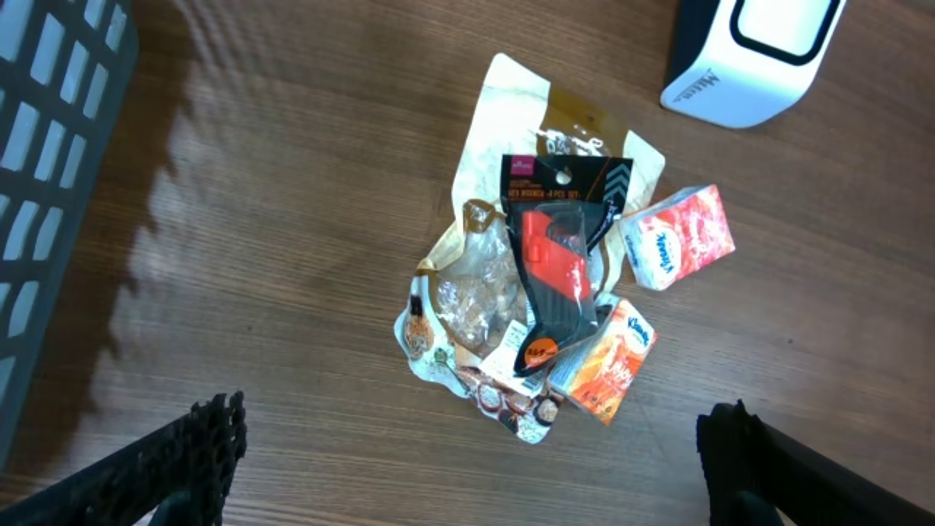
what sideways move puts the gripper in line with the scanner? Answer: It's 19 centimeters to the right.
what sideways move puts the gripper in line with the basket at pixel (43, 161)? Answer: It's 19 centimeters to the left.
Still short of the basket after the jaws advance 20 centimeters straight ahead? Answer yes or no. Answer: No.
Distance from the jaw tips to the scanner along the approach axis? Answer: About 27 centimeters, forward only.
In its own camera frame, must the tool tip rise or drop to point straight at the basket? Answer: Needs to go up.
